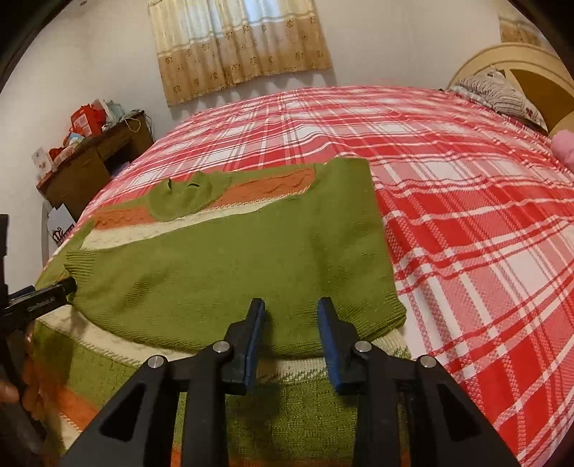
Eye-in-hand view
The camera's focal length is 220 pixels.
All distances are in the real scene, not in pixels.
Between the point at (469, 217) and the point at (154, 412), how far is it? Roughly is fine.
24 centimetres.
How much depth separates the point at (469, 217) from the point at (288, 80)? Roughly is fine.
129 centimetres.
Say which is nearer to the lens: the point at (408, 328) or the point at (227, 273).
The point at (408, 328).
What is the distance between the camera and the point at (351, 203)? Roughly is fine.
15 centimetres.
